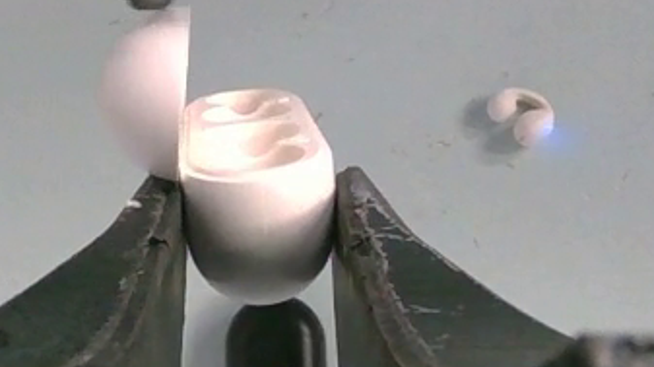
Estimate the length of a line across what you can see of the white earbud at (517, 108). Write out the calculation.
Actual size ≈ 2.7 cm
Opposite edges: (498, 92), (549, 135)
Apparent size = √((549 - 498)² + (135 - 92)²) = 67 px
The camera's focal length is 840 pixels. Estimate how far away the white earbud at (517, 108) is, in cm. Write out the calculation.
Depth = focal length × actual size / apparent size = 840 × 2.7 / 67 = 33.9 cm
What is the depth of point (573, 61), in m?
0.363
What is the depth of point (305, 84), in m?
0.375
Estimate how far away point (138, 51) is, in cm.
13.6
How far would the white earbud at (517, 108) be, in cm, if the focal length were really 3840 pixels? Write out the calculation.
Depth = focal length × actual size / apparent size = 3840 × 2.7 / 67 = 154.7 cm
